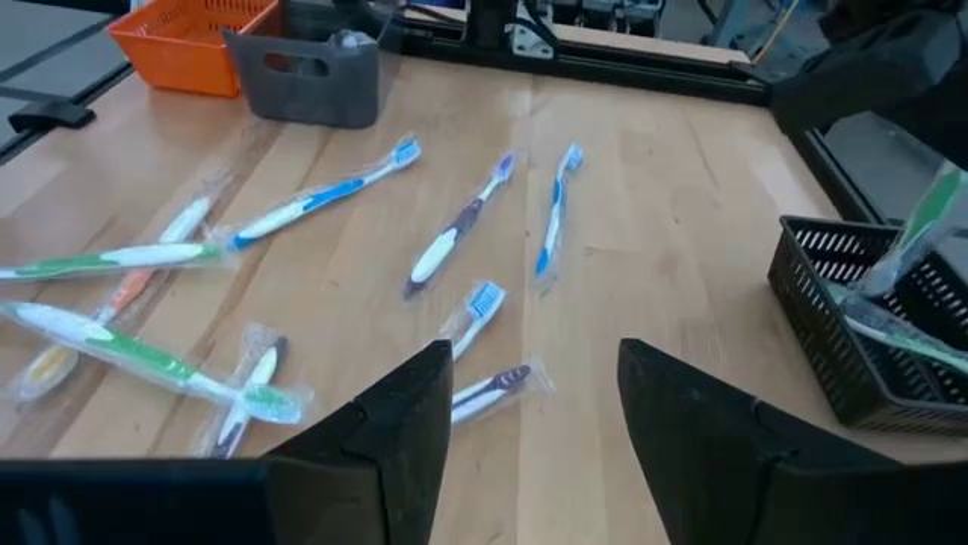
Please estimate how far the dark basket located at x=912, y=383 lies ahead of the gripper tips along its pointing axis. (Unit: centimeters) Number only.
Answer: 17.4
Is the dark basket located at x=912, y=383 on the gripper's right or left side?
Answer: right
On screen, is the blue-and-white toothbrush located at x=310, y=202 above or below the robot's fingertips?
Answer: above
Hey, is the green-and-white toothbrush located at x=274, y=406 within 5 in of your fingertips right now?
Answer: no
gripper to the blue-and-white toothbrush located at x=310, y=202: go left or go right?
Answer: left
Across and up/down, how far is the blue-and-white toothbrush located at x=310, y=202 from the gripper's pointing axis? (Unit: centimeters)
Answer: 14.9 left / 2.5 down
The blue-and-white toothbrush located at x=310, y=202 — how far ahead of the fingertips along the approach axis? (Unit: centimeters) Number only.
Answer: 28.0
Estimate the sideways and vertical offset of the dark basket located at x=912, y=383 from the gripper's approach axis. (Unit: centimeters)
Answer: 26.4 right / 12.0 down
